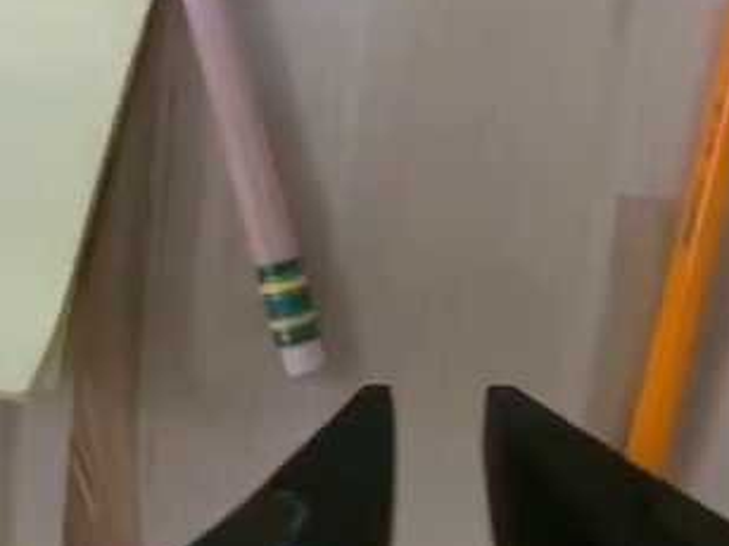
(1) whats closer to the camera the surface at (298, 525) or the surface at (65, 27)
Reply in plain English.
Solution: The surface at (298, 525) is in front.
(2) Along the viewing direction, how far away is the orange pencil at (704, 214) (centimetres)? Round it. Reply in plain English.
Solution: Its depth is about 14 centimetres.
(3) I'd like to know the distance between the pink pencil at (224, 96) and the orange pencil at (704, 214). Report lengths in centimetres. Round it. Reply in plain English.
Solution: That's roughly 9 centimetres.
(4) So how far away from us is the pink pencil at (224, 96) in this picture (centimetres)? Round it. Reply in plain English.
Solution: Looks like 13 centimetres.
(5) How far off is the surface at (65, 27) from the surface at (298, 525) (centimetres)? Round it. Reply in plain English.
Solution: About 9 centimetres.
